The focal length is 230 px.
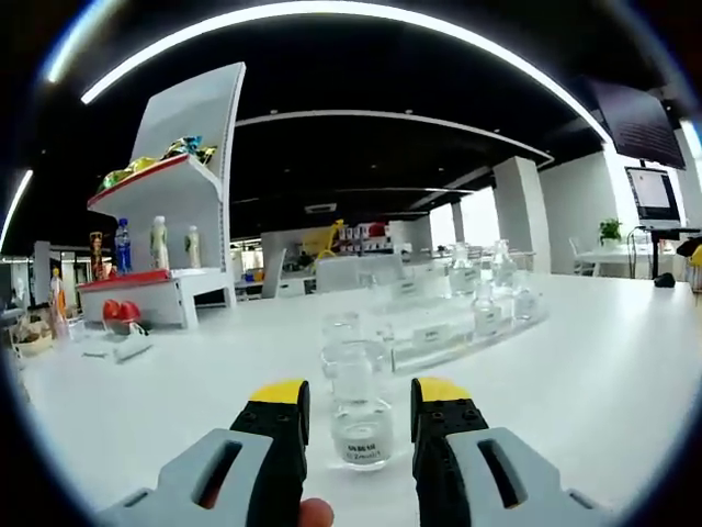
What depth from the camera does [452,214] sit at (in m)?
5.478

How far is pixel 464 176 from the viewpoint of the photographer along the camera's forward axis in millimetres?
4596

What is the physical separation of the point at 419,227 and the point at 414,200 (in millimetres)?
728

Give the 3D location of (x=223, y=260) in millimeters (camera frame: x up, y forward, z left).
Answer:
(25, 829, 548)

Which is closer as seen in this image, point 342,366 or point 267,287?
point 342,366

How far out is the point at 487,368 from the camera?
231 mm

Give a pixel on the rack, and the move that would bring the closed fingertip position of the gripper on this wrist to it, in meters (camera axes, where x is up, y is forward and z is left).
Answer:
(432, 349), offset (-0.056, 0.151, -0.099)

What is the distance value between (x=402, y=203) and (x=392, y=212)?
1.126ft

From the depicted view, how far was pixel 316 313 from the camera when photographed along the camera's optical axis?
2.128ft

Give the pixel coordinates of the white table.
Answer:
[592,373]

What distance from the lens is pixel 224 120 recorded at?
80.3 centimetres

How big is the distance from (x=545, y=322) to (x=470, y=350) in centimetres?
19.3

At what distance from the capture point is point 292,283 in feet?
7.678

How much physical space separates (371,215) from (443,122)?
3.292 metres

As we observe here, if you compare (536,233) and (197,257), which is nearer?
(197,257)

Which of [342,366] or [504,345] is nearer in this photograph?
[342,366]

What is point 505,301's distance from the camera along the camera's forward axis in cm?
32.9

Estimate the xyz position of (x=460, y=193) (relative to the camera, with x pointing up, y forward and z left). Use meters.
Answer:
(1.868, 5.321, -2.602)

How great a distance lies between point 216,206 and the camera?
0.805 meters
